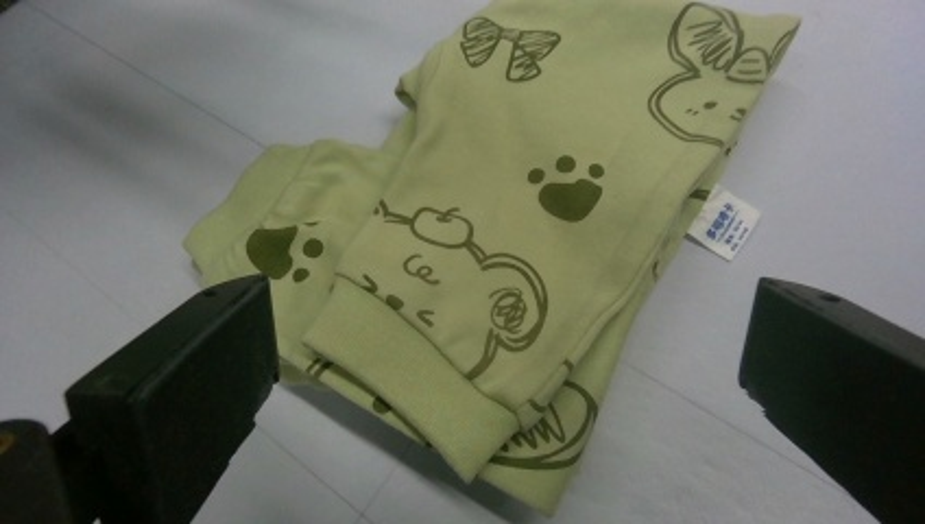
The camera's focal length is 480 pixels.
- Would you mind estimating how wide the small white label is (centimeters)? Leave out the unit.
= 2.1
